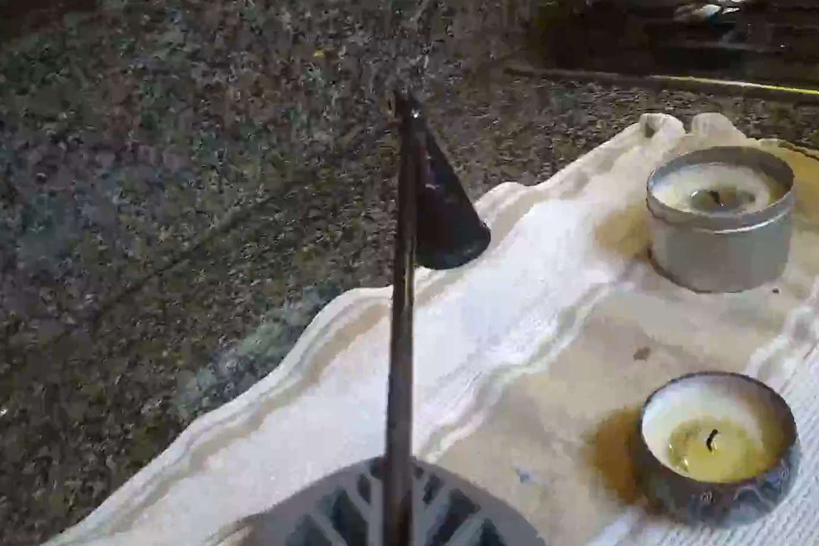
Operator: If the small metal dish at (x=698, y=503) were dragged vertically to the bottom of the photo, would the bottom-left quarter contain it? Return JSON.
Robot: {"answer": "no"}
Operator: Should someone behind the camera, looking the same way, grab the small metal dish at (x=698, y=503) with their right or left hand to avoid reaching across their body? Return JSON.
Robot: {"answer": "right"}
